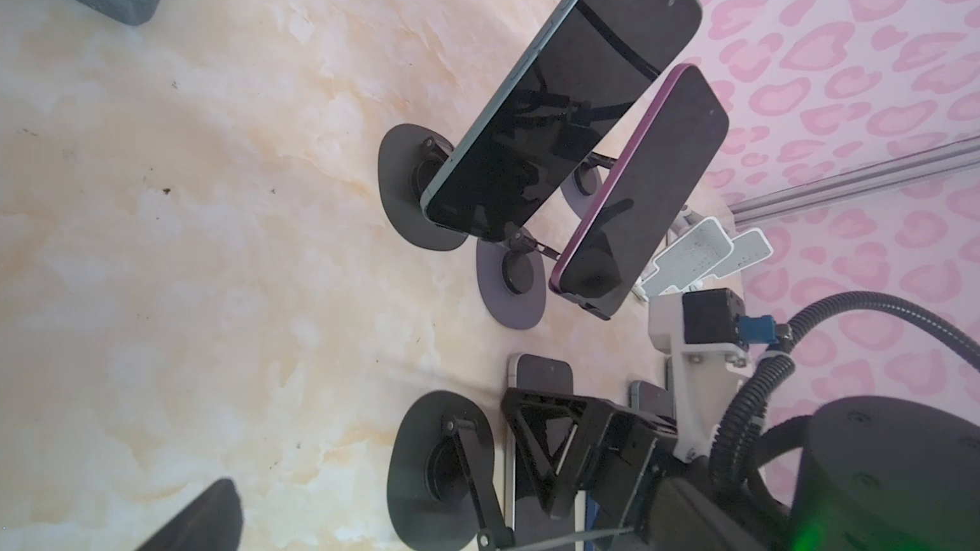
**Question:** If the gripper moved sideways into the purple-edged phone, which side of the gripper, right or left, would lead into the contact, as the camera sees it?
**Answer:** right

**Question:** Cutting the print down the middle and keeping only the right piece, would you still have most of the purple-edged phone?
**Answer:** yes

